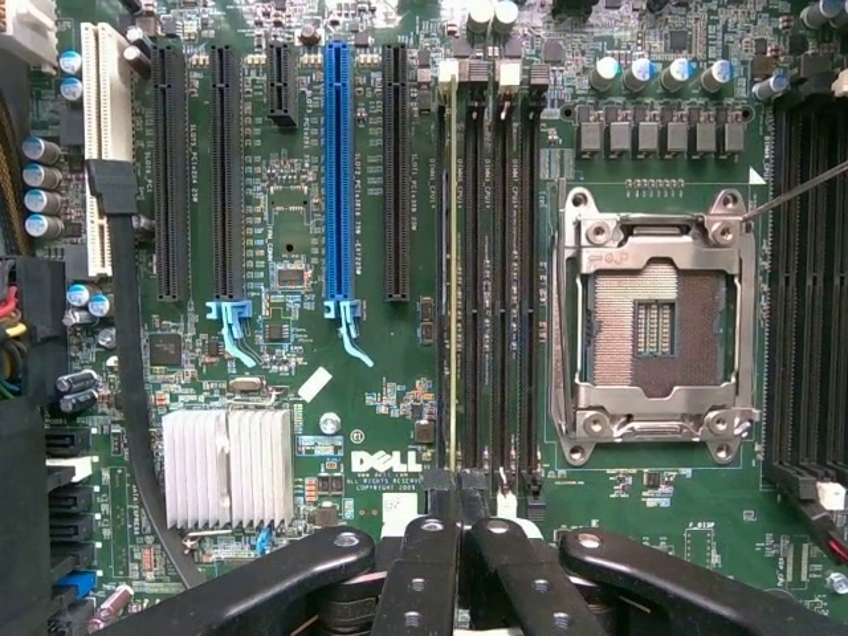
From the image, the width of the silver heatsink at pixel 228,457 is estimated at 46 mm.
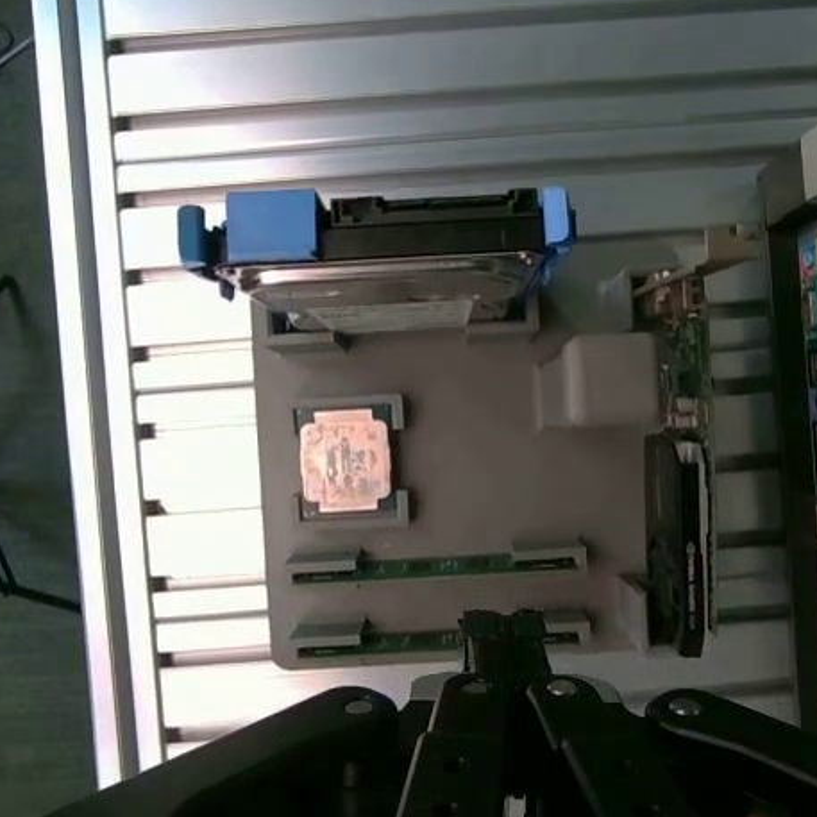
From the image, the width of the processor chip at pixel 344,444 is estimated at 43 mm.
